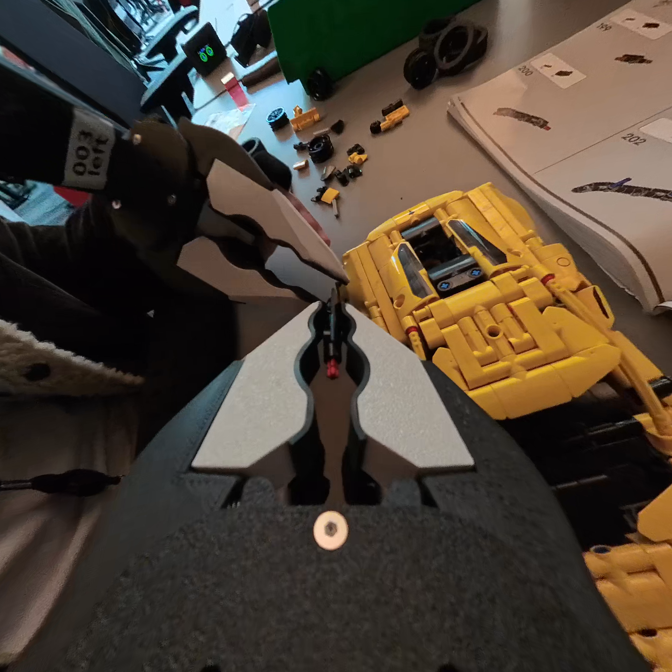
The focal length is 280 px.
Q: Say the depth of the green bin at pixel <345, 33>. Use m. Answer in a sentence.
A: From where the picture was taken, the green bin at pixel <345, 33> is about 0.360m away.
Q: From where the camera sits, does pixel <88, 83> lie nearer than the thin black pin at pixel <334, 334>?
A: no
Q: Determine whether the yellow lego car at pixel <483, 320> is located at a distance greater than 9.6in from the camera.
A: no
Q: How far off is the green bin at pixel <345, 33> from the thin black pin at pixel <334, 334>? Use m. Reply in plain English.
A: Straight-line distance, the thin black pin at pixel <334, 334> to the green bin at pixel <345, 33>: 0.452m.
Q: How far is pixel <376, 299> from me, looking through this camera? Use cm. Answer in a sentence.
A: The z-distance from the camera to pixel <376, 299> is 18.1cm.
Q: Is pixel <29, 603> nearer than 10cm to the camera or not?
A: no
